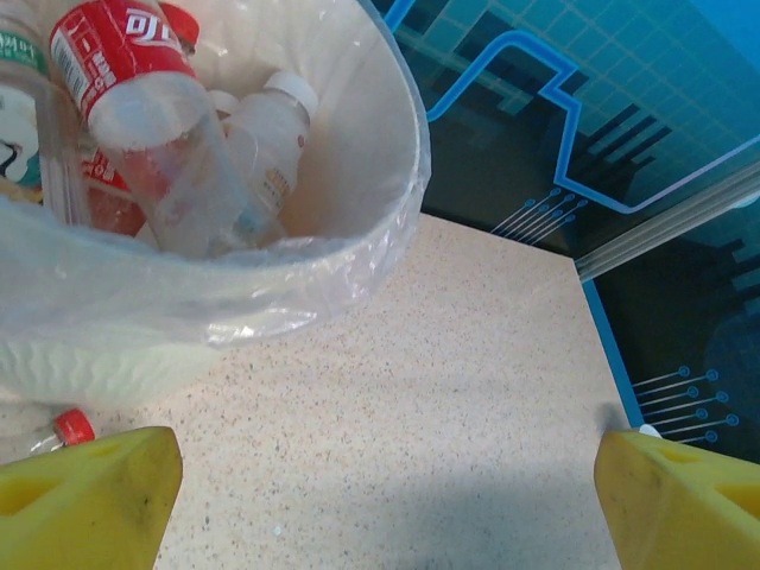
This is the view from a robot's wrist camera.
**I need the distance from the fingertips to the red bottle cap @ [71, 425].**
13.2 in

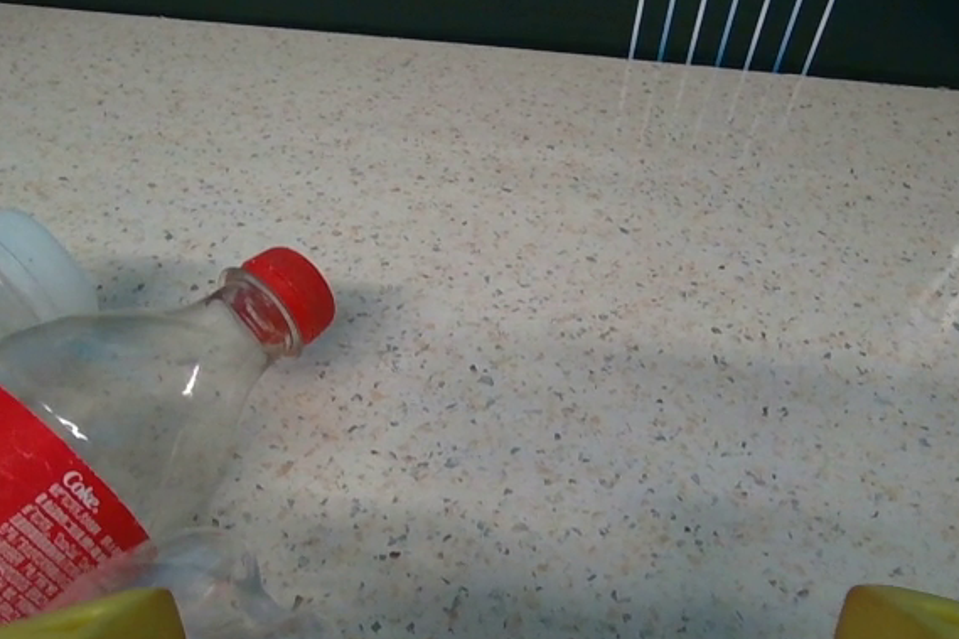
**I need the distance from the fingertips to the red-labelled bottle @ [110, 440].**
4.0 in

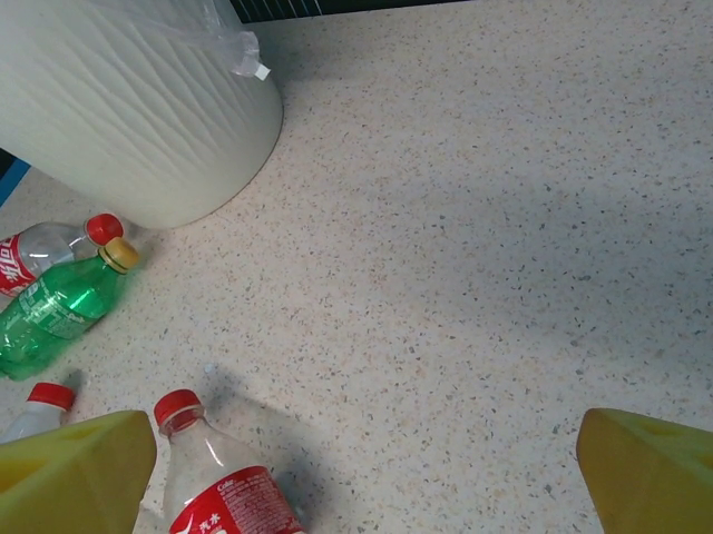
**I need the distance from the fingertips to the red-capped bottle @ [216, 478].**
7.4 in

